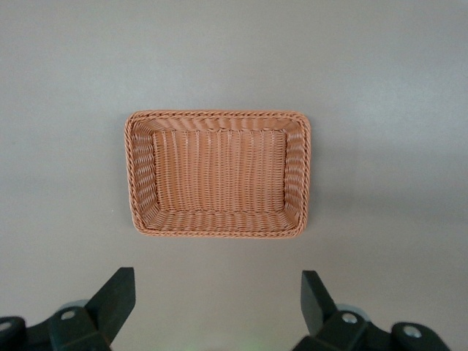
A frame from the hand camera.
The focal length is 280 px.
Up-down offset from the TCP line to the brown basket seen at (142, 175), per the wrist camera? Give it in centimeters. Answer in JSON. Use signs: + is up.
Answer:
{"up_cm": 3.2}
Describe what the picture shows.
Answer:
An empty, rectangular, brown woven basket sits on a plain grey surface, with two black gripper fingers visible at the bottom of the picture.
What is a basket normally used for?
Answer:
A basket is normally used for holding, storing or carrying things.
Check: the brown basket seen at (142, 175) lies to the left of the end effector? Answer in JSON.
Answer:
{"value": true}
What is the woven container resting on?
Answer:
It is resting on a plain, light grey surface.
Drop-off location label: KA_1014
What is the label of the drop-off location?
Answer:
KA_1014
